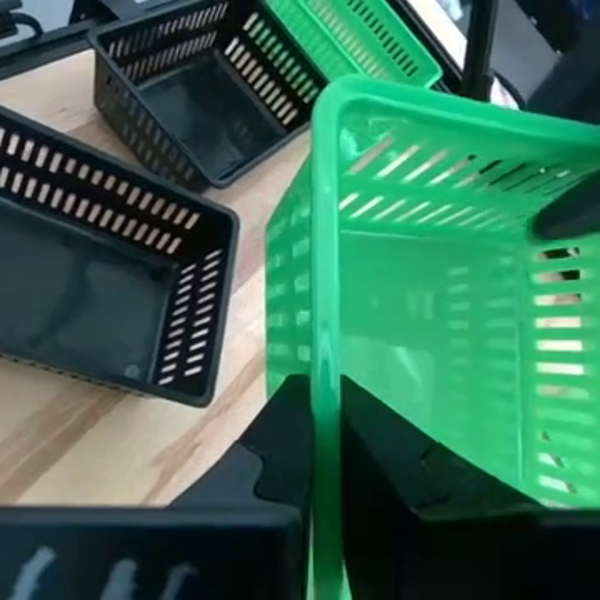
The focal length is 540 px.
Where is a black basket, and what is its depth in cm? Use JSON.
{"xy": [32, 255], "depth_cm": 27.9}
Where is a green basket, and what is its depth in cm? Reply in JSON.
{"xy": [554, 352], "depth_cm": 17.4}
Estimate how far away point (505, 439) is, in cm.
17.5
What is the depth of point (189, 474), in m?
0.280
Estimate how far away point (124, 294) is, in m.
0.299
